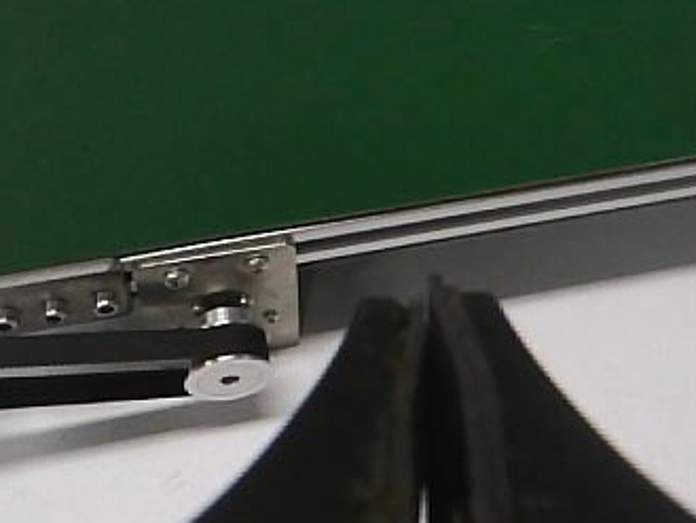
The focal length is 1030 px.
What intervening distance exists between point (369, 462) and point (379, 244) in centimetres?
25.4

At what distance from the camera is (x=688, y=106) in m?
0.346

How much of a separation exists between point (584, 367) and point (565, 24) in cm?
12.4

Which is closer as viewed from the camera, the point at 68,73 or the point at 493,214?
the point at 493,214

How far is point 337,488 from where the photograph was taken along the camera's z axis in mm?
81

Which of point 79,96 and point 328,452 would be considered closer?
point 328,452

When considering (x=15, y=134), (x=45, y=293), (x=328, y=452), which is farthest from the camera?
(x=15, y=134)

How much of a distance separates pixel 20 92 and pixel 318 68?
10.0 centimetres

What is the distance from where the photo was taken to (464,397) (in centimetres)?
9.7

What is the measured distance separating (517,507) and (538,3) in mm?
320

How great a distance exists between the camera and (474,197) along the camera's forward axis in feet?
1.082

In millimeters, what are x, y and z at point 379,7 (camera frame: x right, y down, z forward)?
(11, -93, 372)

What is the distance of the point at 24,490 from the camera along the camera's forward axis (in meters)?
0.359

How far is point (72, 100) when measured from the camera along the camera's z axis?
35.2 cm

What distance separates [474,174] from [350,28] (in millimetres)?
76

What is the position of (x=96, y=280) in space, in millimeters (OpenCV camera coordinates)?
(-75, 5, 320)

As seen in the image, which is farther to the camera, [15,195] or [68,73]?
[68,73]

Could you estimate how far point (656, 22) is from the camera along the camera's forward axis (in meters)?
0.366

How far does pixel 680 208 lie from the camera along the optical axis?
15.97 inches

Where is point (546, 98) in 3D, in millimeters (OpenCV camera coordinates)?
(68, -55, 349)

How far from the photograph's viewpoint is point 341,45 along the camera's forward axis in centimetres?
36.3

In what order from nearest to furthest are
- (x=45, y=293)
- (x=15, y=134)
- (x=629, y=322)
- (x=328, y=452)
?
(x=328, y=452) < (x=45, y=293) < (x=15, y=134) < (x=629, y=322)

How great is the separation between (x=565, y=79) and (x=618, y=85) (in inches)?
0.73
